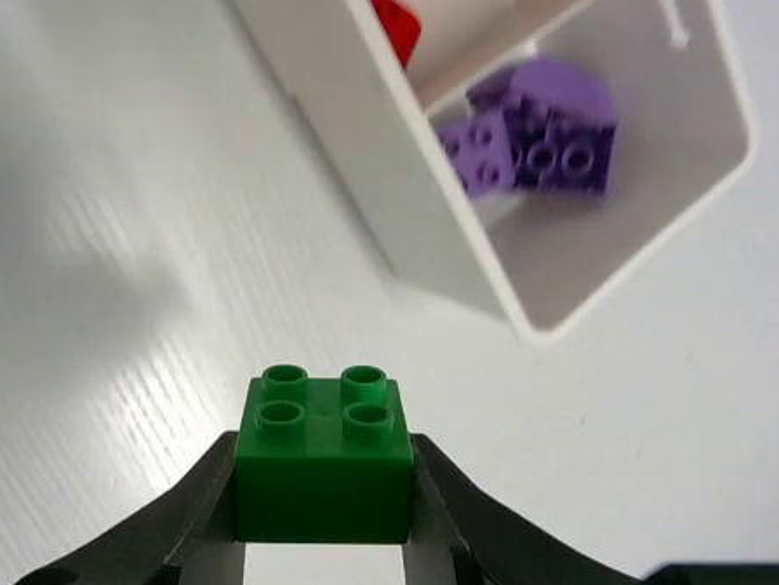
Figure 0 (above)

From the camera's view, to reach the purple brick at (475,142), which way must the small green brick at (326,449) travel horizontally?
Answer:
right
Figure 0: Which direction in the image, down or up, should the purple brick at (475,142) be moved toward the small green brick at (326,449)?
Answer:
down
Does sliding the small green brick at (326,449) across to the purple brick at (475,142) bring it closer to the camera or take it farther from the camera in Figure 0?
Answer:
farther
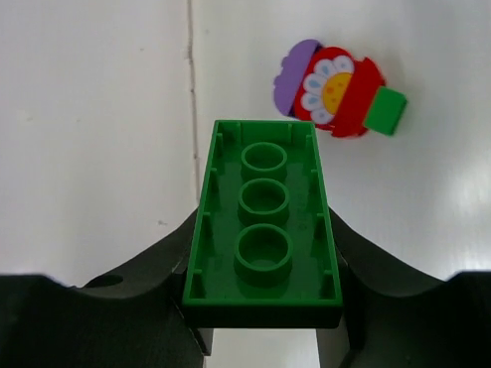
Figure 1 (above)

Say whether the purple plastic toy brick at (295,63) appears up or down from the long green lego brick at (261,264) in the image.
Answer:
up
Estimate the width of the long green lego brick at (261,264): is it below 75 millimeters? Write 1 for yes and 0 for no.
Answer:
1
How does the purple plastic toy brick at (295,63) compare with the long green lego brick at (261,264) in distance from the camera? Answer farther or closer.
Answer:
farther
